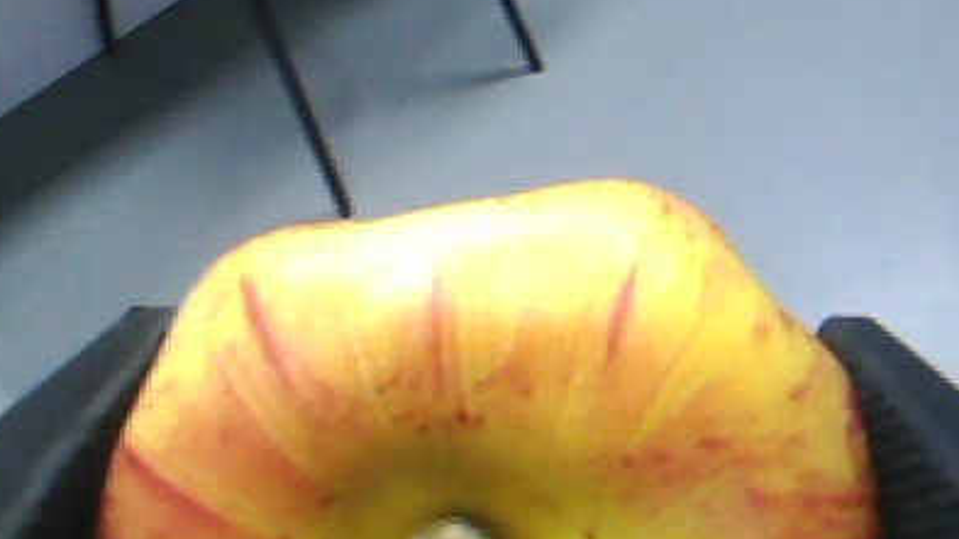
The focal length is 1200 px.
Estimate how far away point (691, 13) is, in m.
1.746
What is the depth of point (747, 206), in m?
1.507
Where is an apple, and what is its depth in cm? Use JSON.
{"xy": [501, 459], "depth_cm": 9.7}
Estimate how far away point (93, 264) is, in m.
1.520
